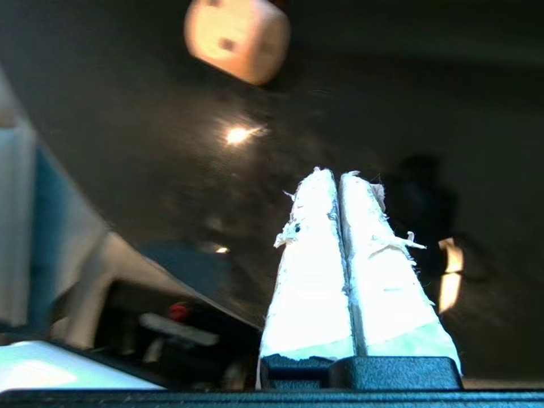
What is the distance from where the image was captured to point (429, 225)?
0.838 feet

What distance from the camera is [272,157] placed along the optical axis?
0.971ft

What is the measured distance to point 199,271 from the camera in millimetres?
321

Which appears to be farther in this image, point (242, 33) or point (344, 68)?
point (344, 68)

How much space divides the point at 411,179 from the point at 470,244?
0.062m

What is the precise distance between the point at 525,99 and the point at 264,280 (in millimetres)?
232

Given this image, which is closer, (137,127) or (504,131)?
(504,131)

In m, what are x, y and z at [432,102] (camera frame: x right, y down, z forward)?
(0.116, -0.073, 0.252)

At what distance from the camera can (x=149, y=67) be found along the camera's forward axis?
0.334 m

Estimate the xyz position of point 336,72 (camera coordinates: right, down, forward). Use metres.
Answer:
(0.050, -0.101, 0.276)

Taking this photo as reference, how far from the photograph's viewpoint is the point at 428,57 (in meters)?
0.252

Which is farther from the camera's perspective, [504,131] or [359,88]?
[359,88]

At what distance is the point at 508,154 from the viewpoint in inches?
9.29

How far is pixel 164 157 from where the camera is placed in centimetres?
33.1

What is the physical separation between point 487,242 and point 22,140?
865mm

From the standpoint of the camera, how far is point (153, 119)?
0.334 meters

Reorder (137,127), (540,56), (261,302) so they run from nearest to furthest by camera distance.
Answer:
(540,56) → (261,302) → (137,127)

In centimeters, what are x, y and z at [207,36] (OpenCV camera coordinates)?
(-4.4, -11.5, 25.3)

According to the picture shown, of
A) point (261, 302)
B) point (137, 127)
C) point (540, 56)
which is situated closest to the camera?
point (540, 56)

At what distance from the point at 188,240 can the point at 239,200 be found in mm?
59

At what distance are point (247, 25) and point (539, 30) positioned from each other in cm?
19.5

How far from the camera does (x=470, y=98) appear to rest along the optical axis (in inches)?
9.59

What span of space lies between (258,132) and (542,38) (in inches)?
8.34
